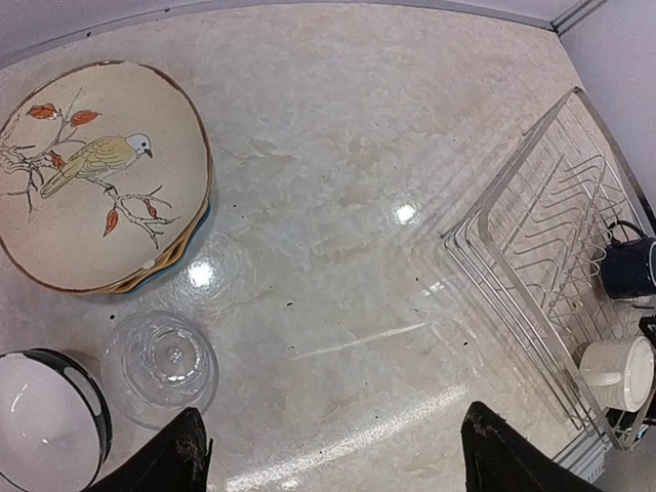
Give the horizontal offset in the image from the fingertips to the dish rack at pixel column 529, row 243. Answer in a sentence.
Seen from the wrist camera, the dish rack is offset from the fingertips by 10.4 inches right.
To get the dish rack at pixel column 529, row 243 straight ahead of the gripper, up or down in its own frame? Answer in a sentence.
In the gripper frame, pointing straight at the dish rack at pixel column 529, row 243 requires the gripper to move down.
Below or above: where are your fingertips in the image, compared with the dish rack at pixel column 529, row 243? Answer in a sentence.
The fingertips appear below the dish rack at pixel column 529, row 243 in the image.
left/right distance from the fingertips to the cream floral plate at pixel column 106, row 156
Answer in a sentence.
The left/right displacement of the cream floral plate relative to the tool tip is 7.2 inches left.
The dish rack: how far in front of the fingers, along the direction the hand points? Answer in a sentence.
Along where the gripper points, the separation between its tips and the dish rack is 12.8 inches.
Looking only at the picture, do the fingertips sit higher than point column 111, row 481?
Yes.
